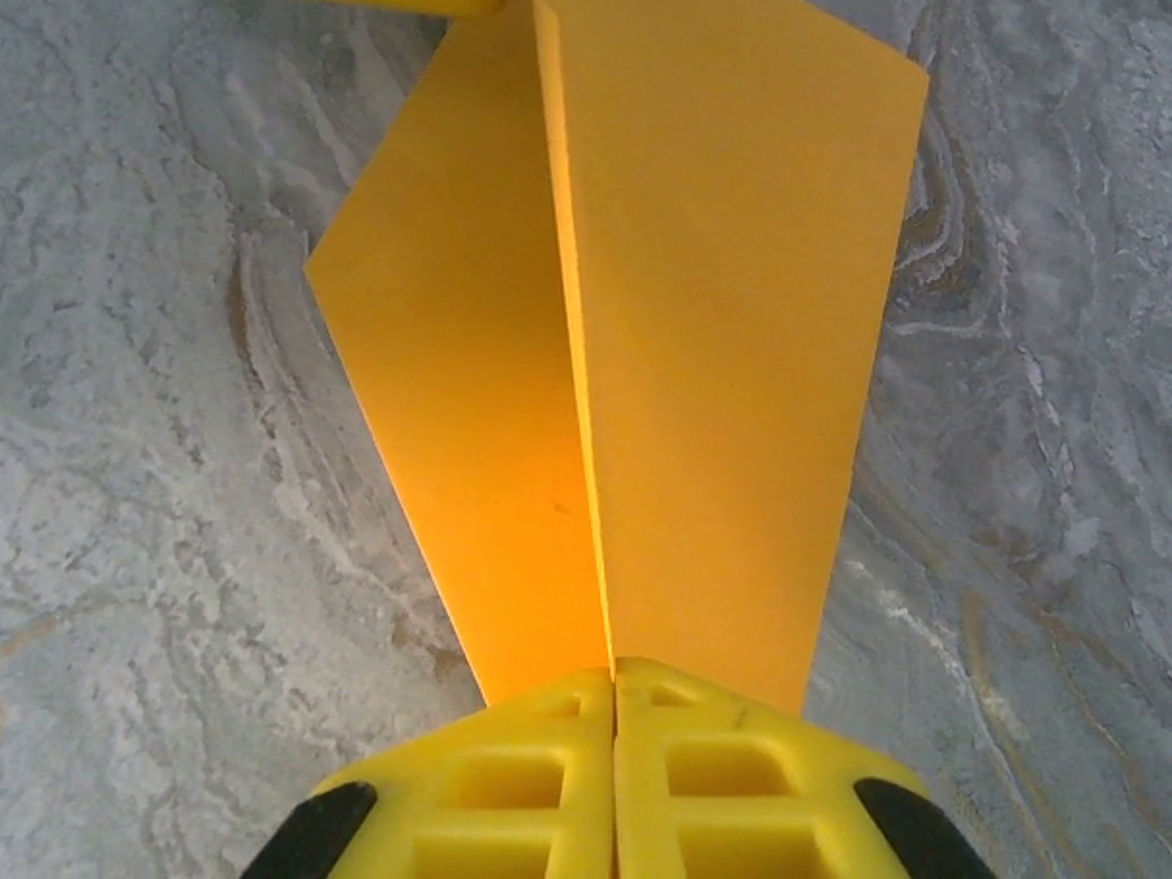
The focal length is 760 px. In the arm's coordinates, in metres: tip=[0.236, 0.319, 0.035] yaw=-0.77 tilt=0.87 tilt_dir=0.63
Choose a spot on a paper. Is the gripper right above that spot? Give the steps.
Paper: pixel (730, 281)
Going straight down, the gripper lands at: (591, 709)
Error right in the image ≈ 0.027 m
Error up in the image ≈ 0.073 m
Image right, in the arm's axes = (cos(yaw), sin(yaw)) = (cos(-0.77), sin(-0.77)) = (0.718, -0.696)
Image up, in the arm's axes = (-sin(yaw), cos(yaw)) = (0.696, 0.718)
Move = error right × image right + error up × image up = 0.027 × (0.718, -0.696) + 0.073 × (0.696, 0.718) = (0.070, 0.034) m
Goal = tip + move = (0.236, 0.319) + (0.070, 0.034) = (0.306, 0.353) m
Length of the move = √(0.070² + 0.034²) = 0.078 m
Lined up (within 0.02 m)? 0.078 ≥ 0.02, so no
